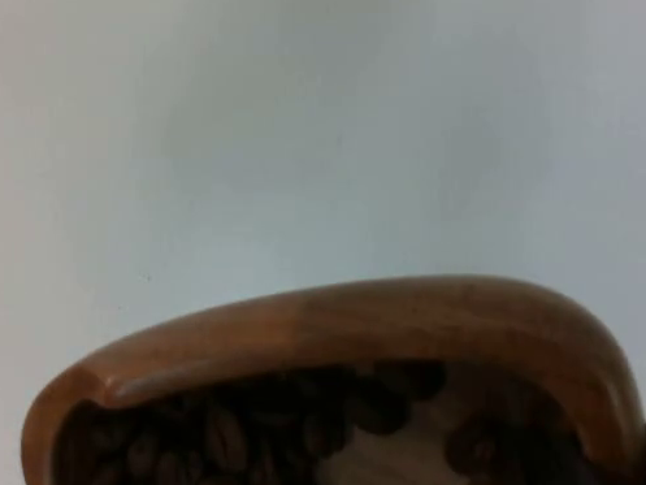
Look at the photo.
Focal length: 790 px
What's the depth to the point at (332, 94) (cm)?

35.2 cm.

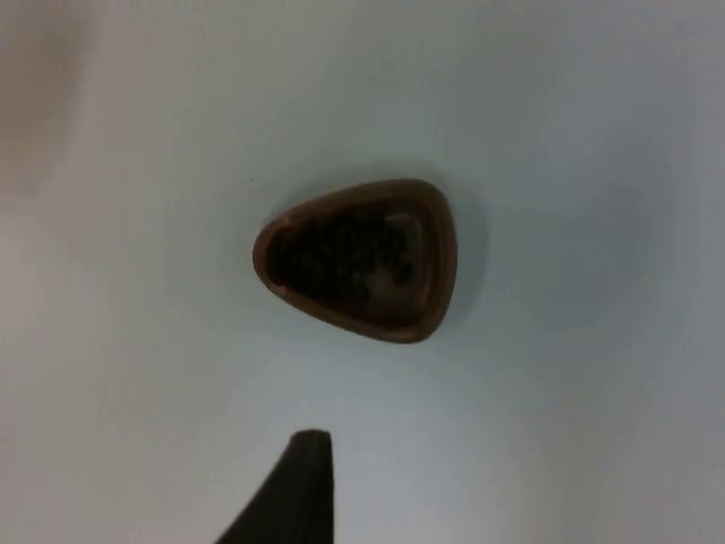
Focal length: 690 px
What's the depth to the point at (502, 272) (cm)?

33.0 cm.

